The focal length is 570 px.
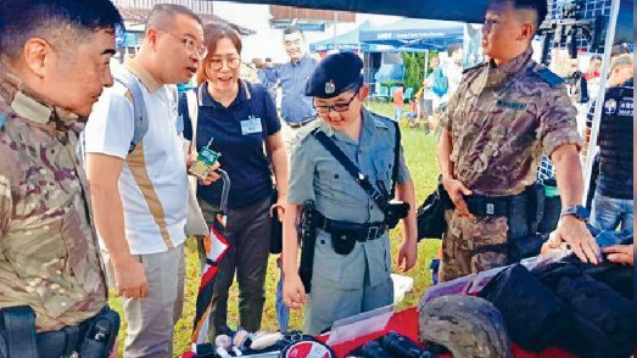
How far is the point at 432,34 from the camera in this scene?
576 inches

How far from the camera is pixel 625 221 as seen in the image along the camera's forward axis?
3.18 m

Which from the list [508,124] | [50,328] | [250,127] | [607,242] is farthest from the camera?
[250,127]

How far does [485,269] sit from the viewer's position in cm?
258

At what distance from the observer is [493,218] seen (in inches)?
100

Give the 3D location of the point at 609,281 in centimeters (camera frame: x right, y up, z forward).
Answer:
(96, -34, 191)

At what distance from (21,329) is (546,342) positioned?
5.02ft

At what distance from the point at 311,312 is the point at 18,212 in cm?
130

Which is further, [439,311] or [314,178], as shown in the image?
[314,178]

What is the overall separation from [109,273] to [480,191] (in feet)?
5.36

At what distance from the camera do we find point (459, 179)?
271cm

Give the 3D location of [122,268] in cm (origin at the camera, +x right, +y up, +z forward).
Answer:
(-69, -32, 196)

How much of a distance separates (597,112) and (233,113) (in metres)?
2.04

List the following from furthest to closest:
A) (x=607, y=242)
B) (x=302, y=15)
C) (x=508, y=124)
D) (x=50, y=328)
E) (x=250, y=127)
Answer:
(x=302, y=15)
(x=250, y=127)
(x=508, y=124)
(x=607, y=242)
(x=50, y=328)

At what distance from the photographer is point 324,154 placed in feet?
7.10

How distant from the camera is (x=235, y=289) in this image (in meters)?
4.23

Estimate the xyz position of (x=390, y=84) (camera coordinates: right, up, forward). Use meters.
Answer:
(2.55, 3.36, 20.48)

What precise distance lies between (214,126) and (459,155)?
127 centimetres

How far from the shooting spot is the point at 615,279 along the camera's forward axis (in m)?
1.91

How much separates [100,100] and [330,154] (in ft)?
2.82

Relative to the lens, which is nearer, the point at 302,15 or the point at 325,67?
the point at 325,67

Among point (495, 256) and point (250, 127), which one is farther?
point (250, 127)

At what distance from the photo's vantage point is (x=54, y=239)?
4.37 ft
